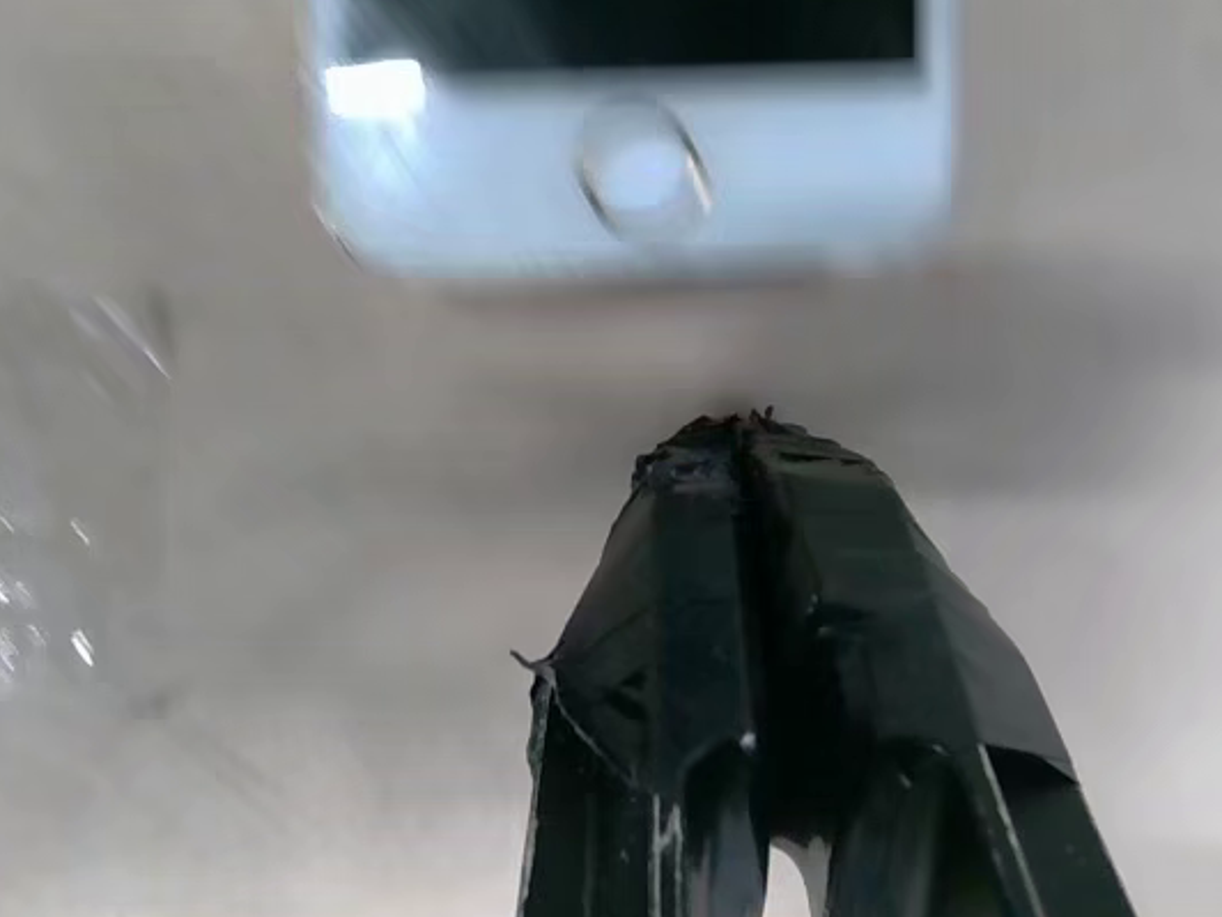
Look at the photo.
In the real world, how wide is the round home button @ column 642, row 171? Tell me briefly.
Maybe 1.1 cm.
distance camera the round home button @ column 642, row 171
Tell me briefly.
Approximately 8.5 cm.
